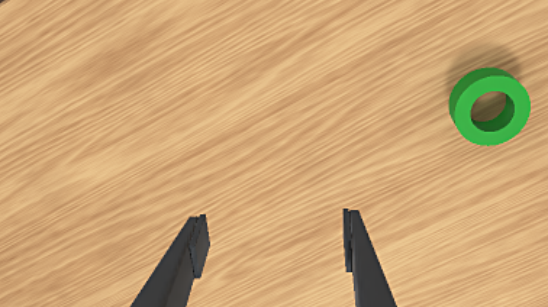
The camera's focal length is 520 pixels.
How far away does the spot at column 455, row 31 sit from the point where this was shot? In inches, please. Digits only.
13.8
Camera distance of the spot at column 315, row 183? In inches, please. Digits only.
16.4
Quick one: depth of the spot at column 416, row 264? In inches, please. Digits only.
17.5
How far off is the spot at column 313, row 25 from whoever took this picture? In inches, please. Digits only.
14.1
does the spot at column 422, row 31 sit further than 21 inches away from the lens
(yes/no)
no
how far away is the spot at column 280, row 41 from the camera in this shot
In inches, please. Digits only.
14.4
